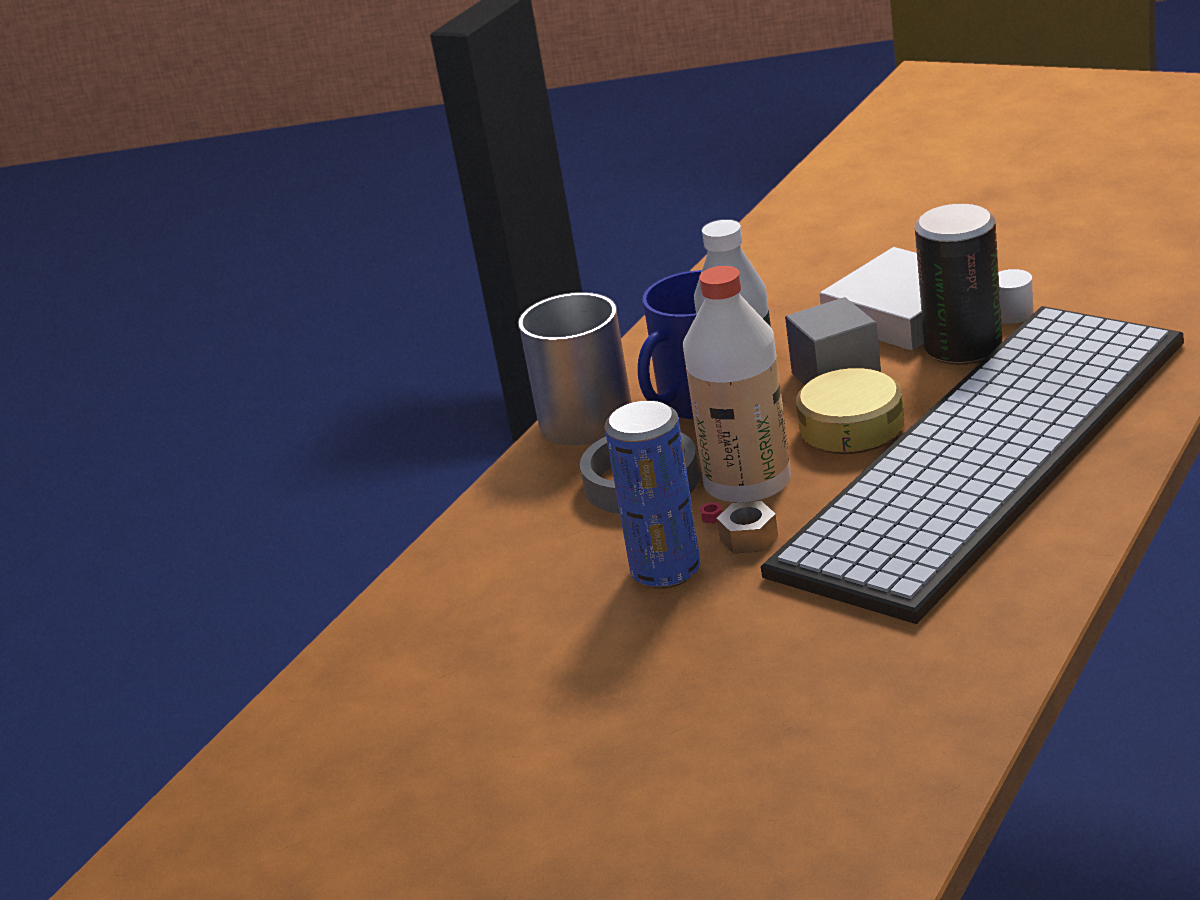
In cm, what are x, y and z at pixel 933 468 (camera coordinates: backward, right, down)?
(-152.8, 25.5, 1.4)

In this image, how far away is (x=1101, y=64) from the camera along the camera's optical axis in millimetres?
3356

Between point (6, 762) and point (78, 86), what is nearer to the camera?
point (6, 762)

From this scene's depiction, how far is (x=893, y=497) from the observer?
4.927 feet

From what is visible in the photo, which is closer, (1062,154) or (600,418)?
(600,418)

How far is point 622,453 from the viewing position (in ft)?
4.648

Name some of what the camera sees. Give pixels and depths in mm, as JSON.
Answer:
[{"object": "can", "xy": [653, 493], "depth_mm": 1428}, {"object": "bottle", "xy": [735, 394], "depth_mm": 1509}]

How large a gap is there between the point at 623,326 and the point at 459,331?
0.320 meters

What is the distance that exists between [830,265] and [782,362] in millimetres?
187

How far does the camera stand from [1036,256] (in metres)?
1.841

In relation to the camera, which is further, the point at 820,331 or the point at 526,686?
the point at 820,331

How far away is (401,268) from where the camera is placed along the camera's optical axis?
4.066m

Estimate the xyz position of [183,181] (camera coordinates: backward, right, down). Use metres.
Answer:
(-4.676, -0.973, -0.627)

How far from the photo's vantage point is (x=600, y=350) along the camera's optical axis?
1637mm

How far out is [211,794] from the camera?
4.422 ft

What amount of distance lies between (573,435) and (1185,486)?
5.161 feet

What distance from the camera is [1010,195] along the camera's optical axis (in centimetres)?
196.2

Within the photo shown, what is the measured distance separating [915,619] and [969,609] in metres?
0.041
